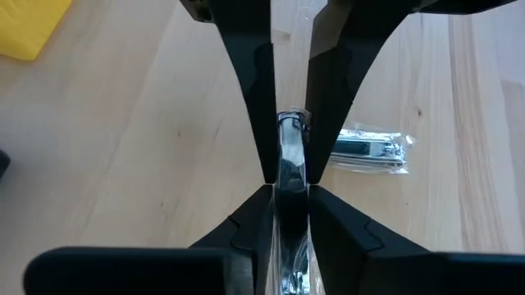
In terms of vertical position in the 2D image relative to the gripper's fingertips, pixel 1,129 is further up.
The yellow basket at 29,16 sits 7.4in from the gripper's fingertips.
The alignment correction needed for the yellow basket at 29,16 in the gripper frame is 6.0in left and 3.0in up.
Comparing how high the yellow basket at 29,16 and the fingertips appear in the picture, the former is higher.
